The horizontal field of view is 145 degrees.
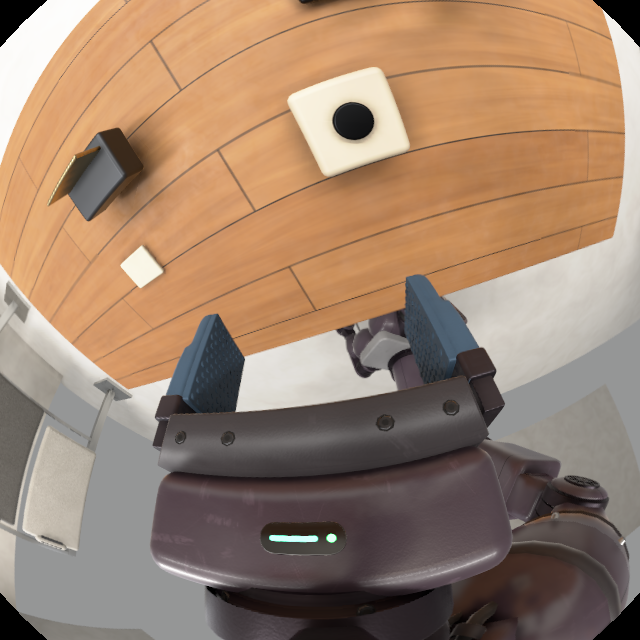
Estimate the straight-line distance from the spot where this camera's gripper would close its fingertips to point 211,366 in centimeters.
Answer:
5.7

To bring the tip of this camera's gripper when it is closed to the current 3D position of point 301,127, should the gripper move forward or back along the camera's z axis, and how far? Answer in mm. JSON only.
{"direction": "forward", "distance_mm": 123}

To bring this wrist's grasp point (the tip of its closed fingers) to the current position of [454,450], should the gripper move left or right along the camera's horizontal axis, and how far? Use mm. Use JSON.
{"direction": "right", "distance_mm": 35}

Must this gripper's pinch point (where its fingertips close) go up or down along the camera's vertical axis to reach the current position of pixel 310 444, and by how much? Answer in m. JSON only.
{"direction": "down", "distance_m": 0.030}

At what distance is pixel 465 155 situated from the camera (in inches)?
12.62

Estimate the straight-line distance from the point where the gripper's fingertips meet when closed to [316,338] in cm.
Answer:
170.0

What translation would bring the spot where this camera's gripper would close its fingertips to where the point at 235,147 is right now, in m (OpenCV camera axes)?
(-0.131, -0.274, 0.189)

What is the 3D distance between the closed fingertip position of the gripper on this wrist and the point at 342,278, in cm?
39.3

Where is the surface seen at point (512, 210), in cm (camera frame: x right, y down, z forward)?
(39.6, -22.6, 38.2)

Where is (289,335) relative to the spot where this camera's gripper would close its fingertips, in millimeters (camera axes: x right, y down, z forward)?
(-74, 37, 500)

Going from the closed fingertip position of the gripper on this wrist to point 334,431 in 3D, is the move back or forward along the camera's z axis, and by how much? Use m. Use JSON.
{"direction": "back", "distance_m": 0.072}

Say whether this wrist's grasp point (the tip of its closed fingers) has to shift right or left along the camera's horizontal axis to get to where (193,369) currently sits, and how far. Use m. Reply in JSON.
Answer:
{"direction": "left", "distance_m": 0.051}

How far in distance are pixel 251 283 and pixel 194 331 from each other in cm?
24.0

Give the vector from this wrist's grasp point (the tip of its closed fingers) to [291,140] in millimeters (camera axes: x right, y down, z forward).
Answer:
(-41, -277, 188)

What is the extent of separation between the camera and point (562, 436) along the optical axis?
385.8cm

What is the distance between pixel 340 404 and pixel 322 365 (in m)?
2.033

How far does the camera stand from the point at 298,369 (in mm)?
2103

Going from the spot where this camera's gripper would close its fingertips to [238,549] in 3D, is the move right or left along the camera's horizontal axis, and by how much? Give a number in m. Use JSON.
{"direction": "left", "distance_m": 0.016}

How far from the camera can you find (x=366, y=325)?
1741 mm

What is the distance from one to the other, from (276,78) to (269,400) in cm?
260.0
